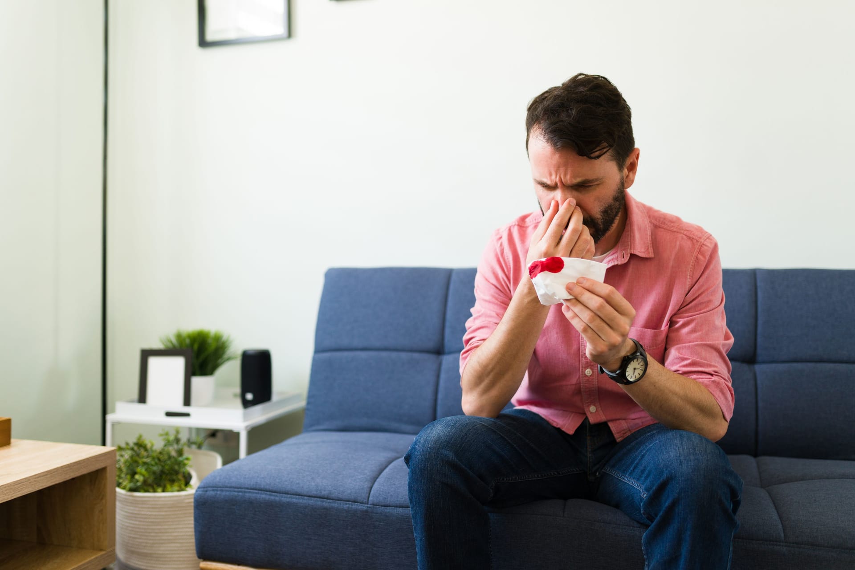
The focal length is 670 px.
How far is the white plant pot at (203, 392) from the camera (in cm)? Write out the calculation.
Edge pixels: (203, 375), (203, 406)
Real span ≈ 9.6 cm
Span in pixels = 406 − 375 = 31 px
Depth = focal length × real span ÷ span in pixels = 670 × 9.6 ÷ 31 = 207.5 cm
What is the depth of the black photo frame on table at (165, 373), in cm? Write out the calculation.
Edge pixels: (165, 349), (165, 406)
Real span ≈ 18.0 cm
Span in pixels = 406 − 349 = 57 px
Depth = focal length × real span ÷ span in pixels = 670 × 18.0 ÷ 57 = 211.6 cm
